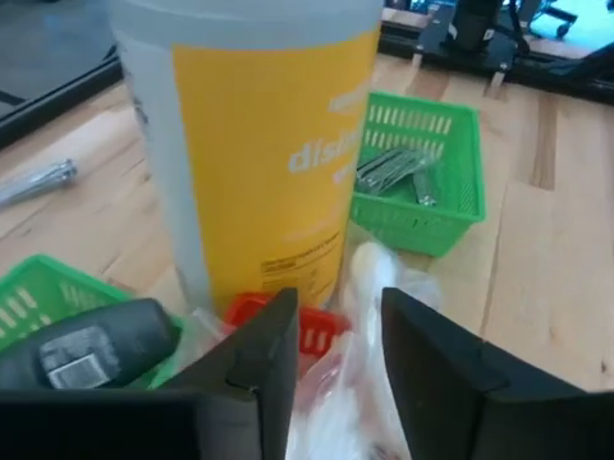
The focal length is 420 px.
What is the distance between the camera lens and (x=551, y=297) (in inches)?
11.81

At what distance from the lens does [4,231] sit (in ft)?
1.052

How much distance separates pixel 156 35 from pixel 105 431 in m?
0.128

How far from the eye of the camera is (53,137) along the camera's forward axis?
0.411 meters

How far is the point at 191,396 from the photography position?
34 mm

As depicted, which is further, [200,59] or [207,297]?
[207,297]

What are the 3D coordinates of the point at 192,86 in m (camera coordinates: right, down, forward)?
(-0.039, -0.048, 0.140)

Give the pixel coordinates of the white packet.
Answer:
(370, 276)

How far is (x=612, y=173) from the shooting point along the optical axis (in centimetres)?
41.0

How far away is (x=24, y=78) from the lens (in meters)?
2.261

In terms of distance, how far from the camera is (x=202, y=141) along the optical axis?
15.5 cm

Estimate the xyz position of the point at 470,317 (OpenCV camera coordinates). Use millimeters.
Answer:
(113, 61, 285)

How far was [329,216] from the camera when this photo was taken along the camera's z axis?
8.07 inches

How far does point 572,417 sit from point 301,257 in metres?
0.174

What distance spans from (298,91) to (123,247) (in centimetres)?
22.7

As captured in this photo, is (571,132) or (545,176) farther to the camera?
(571,132)

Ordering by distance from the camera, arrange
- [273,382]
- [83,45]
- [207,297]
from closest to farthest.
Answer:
[273,382], [207,297], [83,45]

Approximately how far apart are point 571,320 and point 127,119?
444 mm
